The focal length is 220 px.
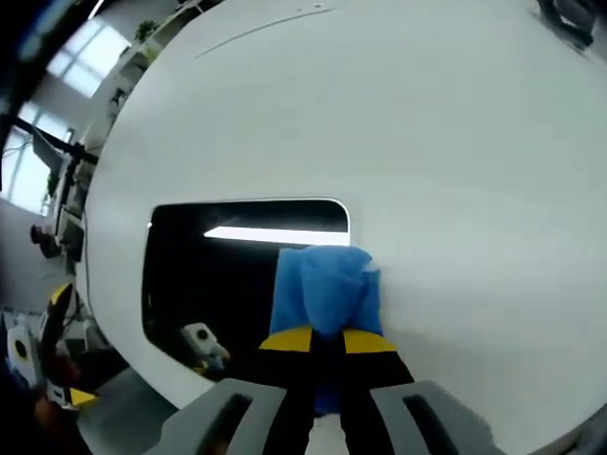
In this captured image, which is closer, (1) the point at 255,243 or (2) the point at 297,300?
(2) the point at 297,300

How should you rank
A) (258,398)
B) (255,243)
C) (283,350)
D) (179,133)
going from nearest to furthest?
(258,398) → (283,350) → (255,243) → (179,133)

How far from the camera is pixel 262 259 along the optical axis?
0.155 meters

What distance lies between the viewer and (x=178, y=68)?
1.132 feet

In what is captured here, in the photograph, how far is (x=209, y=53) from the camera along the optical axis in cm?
30.2

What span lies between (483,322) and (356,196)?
12.4 centimetres

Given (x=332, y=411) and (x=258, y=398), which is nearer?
(x=258, y=398)

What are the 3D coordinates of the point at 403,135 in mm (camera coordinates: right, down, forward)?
(73, -69, 142)

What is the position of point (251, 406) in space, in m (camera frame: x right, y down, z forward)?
(-0.016, 0.052, 0.048)

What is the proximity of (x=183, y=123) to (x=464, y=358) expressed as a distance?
387mm

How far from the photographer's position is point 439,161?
12.9 cm

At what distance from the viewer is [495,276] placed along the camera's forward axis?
10.1 centimetres

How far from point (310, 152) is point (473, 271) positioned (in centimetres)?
14.5

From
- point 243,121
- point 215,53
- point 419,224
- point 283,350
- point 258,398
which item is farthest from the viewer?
point 215,53

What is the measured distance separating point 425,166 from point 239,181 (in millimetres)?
148

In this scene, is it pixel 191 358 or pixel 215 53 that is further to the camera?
pixel 215 53

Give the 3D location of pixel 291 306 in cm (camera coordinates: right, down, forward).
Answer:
(-0.6, 4.2, 11.2)

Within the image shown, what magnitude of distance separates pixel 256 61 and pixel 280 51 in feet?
0.115

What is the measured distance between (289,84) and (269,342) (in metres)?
0.224

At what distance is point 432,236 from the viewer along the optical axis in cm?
12.2

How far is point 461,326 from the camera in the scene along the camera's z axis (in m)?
0.103

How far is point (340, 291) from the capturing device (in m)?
0.101

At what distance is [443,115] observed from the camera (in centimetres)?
13.3
